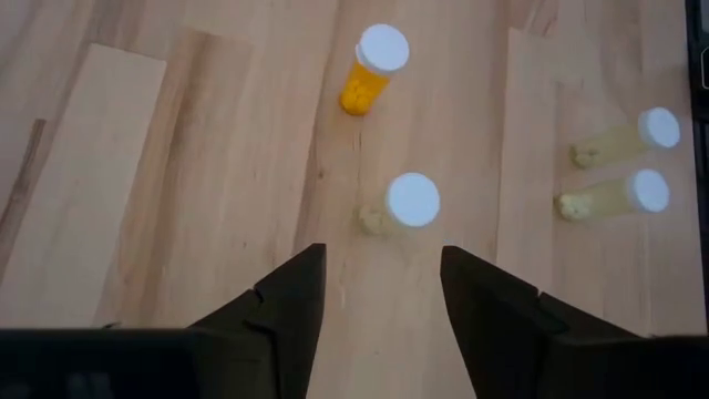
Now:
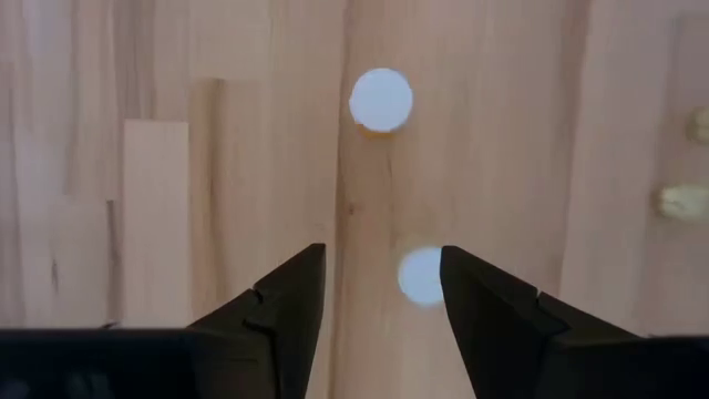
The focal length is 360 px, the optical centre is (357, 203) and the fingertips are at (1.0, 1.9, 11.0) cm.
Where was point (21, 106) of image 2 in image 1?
out of view
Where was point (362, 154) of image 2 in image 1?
[336, 128]
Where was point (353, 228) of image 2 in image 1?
[321, 191]
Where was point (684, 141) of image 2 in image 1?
[569, 162]
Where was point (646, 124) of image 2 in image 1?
[546, 146]
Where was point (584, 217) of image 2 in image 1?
[511, 210]
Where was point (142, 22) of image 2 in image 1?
out of view
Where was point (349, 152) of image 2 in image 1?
[325, 123]
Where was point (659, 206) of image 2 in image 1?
[560, 208]
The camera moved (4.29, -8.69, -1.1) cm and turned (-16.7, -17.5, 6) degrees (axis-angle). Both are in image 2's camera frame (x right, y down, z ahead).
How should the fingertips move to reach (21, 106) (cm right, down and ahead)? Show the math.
Match in image 1: out of view, so can't triangulate
Depth ≈ 21.9 cm
Right of the camera ≈ -20.7 cm
Down from the camera ≈ -5.9 cm
Offset = (right, down, depth) − fingertips = (-20.7, -5.9, 21.9) − (1.0, 1.9, 11.0) = (-21.7, -7.8, 10.9) cm
Between the fingers? no
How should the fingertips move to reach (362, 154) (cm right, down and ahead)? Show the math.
Match in image 1: (336, 128)
Lens distortion: small
Corrected for the turn = (336, 128) rotated by (16.7, 17.5, -6) degrees = (437, 0)
Parallax in y = 0 − 154 = -154 px
Pixels from centre = 0 − 203 = -203 px
Depth = (focal length × move down − pixels from centre × move ahead) ÷ parallax = (360 × (-8.69) − (-203) × (-1.1)) ÷ (-154) = (-3128.4 − 223.3) ÷ (-154) = -3351.7 ÷ (-154) = 21.8 cm
Right of the camera = (x − centre x) × depth ÷ focal length = (362 − 357) × 21.8 ÷ 360 = 0.3 cm
Down from the camera = (y − centre y) × depth ÷ focal length = (154 − 203) × 21.8 ÷ 360 = -3.0 cm
Offset = (right, down, depth) − fingertips = (0.3, -3.0, 21.8) − (1.0, 1.9, 11.0) = (-0.7, -4.9, 10.8) cm
Between the fingers? no
